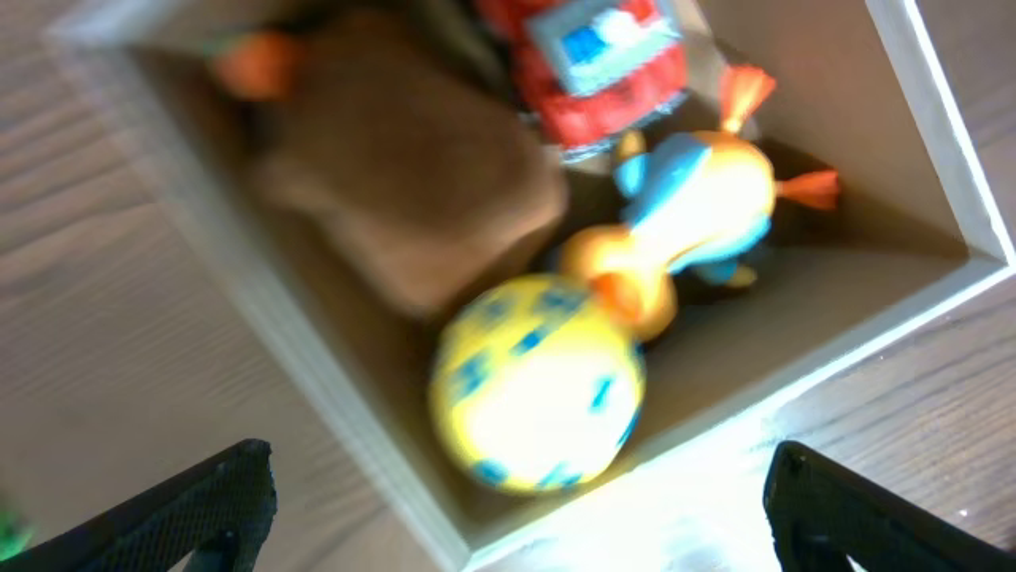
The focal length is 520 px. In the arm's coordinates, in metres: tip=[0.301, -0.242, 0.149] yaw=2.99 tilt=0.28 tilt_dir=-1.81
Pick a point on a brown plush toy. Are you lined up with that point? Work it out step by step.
Brown plush toy: at (410, 164)
Spot straight below the gripper: (504, 368)
Error right in the picture ≈ -0.029 m
Error up in the picture ≈ 0.059 m
Picture right, in the arm's axes = (cos(yaw), sin(yaw)) = (cos(2.99), sin(2.99)) = (-0.989, 0.151)
Picture up, in the arm's axes = (-sin(yaw), cos(yaw)) = (-0.151, -0.989)
Move = error right × picture right + error up × picture up = -0.029 × (-0.989, 0.151) + 0.059 × (-0.151, -0.989) = (0.020, -0.063) m
New position = tip + move = (0.301, -0.242) + (0.020, -0.063) = (0.321, -0.305) m
Length of the move = √(0.020² + (-0.063)²) = 0.066 m
Lined up (within 0.02 m)? 0.066 ≥ 0.02, so no
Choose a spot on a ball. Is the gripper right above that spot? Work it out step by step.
Ball: at (537, 386)
Spot straight below the gripper: (504, 368)
Error right in the picture ≈ 0.010 m
Error up in the picture ≈ -0.005 m
Picture right, in the arm's axes = (cos(yaw), sin(yaw)) = (cos(2.99), sin(2.99)) = (-0.989, 0.151)
Picture up, in the arm's axes = (-sin(yaw), cos(yaw)) = (-0.151, -0.989)
Move = error right × picture right + error up × picture up = 0.010 × (-0.989, 0.151) + (-0.005) × (-0.151, -0.989) = (-0.009, 0.006) m
New position = tip + move = (0.301, -0.242) + (-0.009, 0.006) = (0.292, -0.236) m
Length of the move = √((-0.009)² + 0.006²) = 0.011 m
Lined up (within 0.02 m)? 0.011 < 0.02, so yes
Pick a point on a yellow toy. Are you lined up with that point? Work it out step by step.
Yellow toy: at (700, 188)
Spot straight below the gripper: (504, 368)
Error right in the picture ≈ 0.072 m
Error up in the picture ≈ 0.053 m
Picture right, in the arm's axes = (cos(yaw), sin(yaw)) = (cos(2.99), sin(2.99)) = (-0.989, 0.151)
Picture up, in the arm's axes = (-sin(yaw), cos(yaw)) = (-0.151, -0.989)
Move = error right × picture right + error up × picture up = 0.072 × (-0.989, 0.151) + 0.053 × (-0.151, -0.989) = (-0.079, -0.042) m
New position = tip + move = (0.301, -0.242) + (-0.079, -0.042) = (0.222, -0.284) m
Length of the move = √((-0.079)² + (-0.042)²) = 0.089 m
Lined up (within 0.02 m)? 0.089 ≥ 0.02, so no
